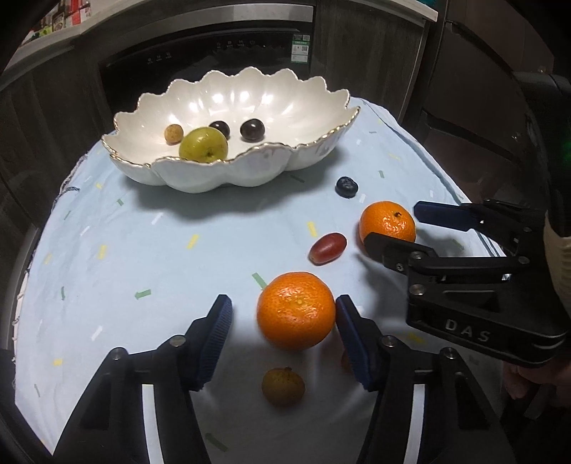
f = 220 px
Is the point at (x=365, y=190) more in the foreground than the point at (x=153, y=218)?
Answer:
no
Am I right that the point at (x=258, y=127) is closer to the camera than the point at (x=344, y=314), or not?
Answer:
no
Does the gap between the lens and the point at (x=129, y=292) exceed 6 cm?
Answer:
yes
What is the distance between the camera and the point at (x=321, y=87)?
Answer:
24.3 cm
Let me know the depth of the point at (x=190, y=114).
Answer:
26.4 cm
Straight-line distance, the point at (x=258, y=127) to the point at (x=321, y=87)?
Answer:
11.6 cm
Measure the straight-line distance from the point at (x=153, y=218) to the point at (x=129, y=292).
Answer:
7.3 cm
